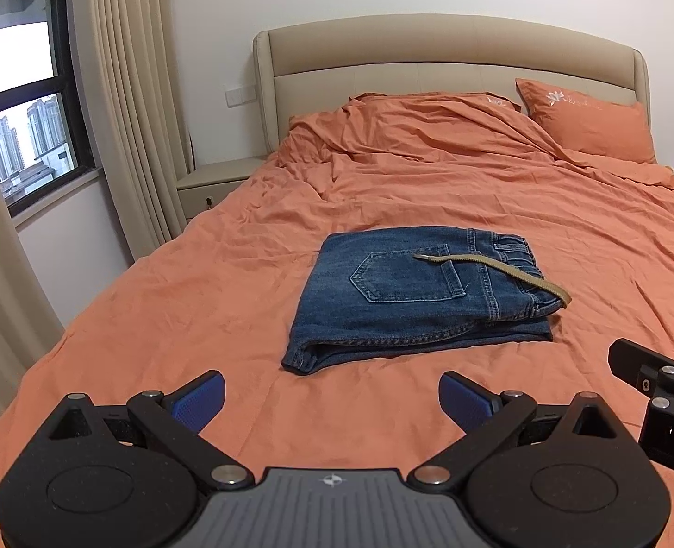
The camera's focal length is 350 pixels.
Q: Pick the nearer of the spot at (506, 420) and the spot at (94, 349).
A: The spot at (506, 420)
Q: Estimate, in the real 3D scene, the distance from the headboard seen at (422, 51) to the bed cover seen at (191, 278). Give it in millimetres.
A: 1380 mm
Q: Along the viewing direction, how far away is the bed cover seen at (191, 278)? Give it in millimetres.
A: 481 mm
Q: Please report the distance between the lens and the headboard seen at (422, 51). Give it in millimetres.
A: 1254 mm
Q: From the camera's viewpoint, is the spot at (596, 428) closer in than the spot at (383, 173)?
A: Yes
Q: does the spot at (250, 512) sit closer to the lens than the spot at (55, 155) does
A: Yes
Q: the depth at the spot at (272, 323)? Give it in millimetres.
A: 393 mm
